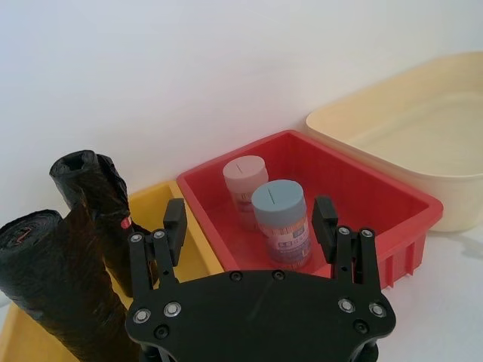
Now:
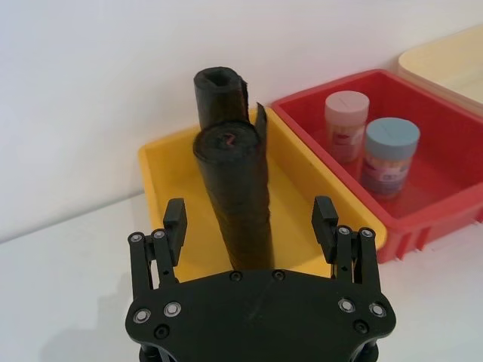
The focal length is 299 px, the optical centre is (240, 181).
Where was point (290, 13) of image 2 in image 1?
[176, 90]
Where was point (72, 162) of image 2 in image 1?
out of view
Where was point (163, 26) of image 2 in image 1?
[36, 116]
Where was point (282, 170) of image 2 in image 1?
[193, 245]
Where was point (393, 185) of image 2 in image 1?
[294, 252]
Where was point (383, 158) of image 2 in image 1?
[271, 225]
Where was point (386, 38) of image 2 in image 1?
[290, 101]
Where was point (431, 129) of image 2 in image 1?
[338, 185]
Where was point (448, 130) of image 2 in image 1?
[350, 184]
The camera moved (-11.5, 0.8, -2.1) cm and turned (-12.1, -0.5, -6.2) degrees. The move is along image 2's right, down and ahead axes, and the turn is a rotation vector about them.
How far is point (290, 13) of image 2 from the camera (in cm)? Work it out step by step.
Same point in image 1: (176, 90)
Lens distortion: small
With the camera's turn undone = (176, 90) rotated by (12.1, 0.5, 6.2) degrees = (187, 8)
Disparity in x = 187 - 290 = -103 px
Pixels from centre = 187 - 240 = -53 px
Depth = (focal length * move right - pixels from centre * move ahead) / disparity = (299 * (-11.5) - (-53) * (-2.1)) / (-103) = (-3438.5 - 111.3) / (-103) = -3549.8 / (-103) = 34.5 cm
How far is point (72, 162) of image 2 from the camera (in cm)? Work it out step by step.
Same point in image 1: out of view, so can't triangulate
Depth ≈ 34.0 cm
